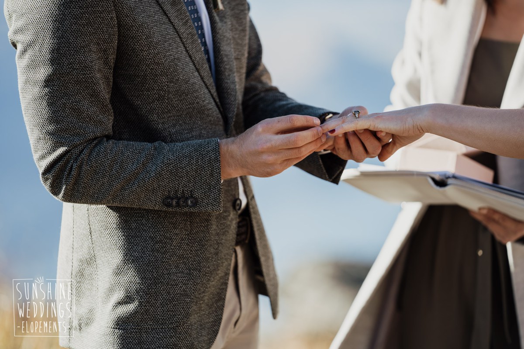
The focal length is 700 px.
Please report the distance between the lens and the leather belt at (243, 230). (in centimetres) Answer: That's 98.3 cm.
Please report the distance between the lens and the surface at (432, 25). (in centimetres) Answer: That's 126.9 cm.
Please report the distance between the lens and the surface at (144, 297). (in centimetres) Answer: That's 85.3 cm.
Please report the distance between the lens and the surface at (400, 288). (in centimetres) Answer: That's 124.5 cm.
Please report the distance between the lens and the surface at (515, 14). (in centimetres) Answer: That's 121.8 cm.
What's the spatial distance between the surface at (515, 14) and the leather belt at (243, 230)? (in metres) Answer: approx 0.636 m
